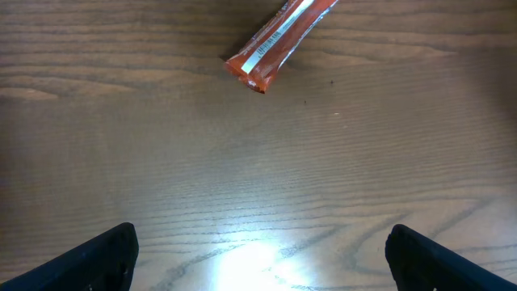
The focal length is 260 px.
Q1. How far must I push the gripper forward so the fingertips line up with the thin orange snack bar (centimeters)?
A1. around 19.8 cm

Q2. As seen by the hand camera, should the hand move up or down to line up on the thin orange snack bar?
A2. up

